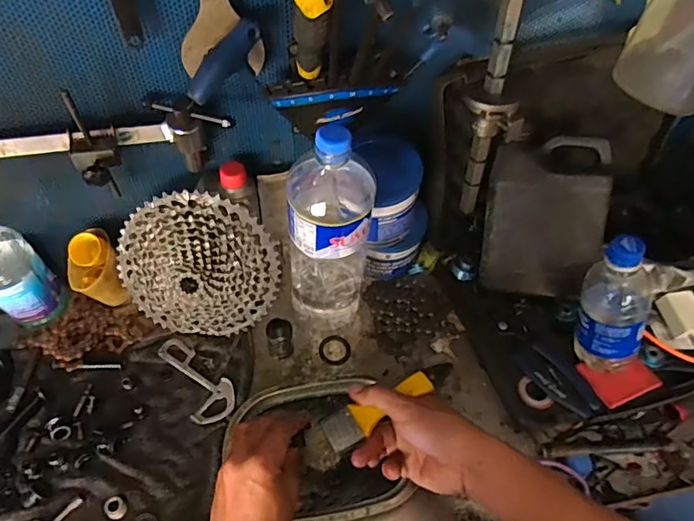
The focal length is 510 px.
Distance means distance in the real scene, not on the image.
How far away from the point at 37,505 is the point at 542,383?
0.57 metres

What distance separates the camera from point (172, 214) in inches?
23.00

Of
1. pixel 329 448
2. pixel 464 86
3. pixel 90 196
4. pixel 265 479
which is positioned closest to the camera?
pixel 265 479

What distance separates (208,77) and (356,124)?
202mm

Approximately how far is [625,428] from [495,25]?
0.47m

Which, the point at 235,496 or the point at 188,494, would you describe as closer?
the point at 235,496

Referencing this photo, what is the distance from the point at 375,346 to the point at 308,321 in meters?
0.10

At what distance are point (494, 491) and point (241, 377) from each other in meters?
0.32

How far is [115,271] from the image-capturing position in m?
0.62

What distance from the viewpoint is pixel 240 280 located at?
0.61 meters

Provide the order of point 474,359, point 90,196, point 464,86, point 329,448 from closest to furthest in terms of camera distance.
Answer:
1. point 329,448
2. point 464,86
3. point 90,196
4. point 474,359

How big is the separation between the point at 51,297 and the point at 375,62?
1.621 ft

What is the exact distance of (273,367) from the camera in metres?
0.66

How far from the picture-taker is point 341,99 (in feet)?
1.71

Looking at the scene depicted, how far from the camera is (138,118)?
1.720ft

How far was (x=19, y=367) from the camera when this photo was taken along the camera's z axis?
2.022 feet

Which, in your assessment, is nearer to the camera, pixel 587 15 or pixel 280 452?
pixel 280 452

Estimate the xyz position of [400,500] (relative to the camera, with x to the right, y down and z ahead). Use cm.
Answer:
(5.5, 25.3, 54.5)

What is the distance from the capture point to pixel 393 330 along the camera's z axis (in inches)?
26.88

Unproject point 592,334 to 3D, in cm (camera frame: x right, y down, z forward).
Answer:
(25.9, 7.8, 55.8)

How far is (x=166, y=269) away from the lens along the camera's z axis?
0.59 meters

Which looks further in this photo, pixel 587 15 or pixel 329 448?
pixel 587 15

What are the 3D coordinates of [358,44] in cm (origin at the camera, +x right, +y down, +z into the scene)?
(1.0, -18.8, 44.7)
